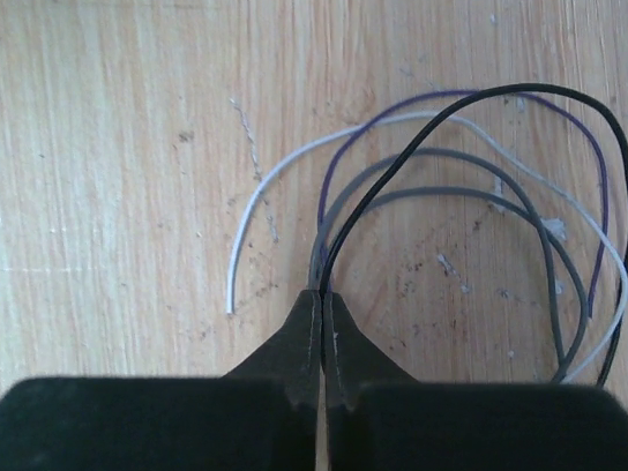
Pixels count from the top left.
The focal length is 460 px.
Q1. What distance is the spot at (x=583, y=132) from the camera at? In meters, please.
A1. The camera is 0.184 m from the spot at (x=583, y=132).

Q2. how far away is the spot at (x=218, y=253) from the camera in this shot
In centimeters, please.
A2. Estimated at 15.9 cm.

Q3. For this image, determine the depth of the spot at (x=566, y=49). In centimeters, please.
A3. It's about 18.4 cm away.

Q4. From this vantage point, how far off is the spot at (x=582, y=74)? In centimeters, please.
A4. It's about 18.5 cm away.

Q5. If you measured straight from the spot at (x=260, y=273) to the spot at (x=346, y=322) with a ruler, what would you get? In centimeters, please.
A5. approx 5.6 cm

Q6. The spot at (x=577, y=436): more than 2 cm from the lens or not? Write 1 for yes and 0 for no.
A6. 1

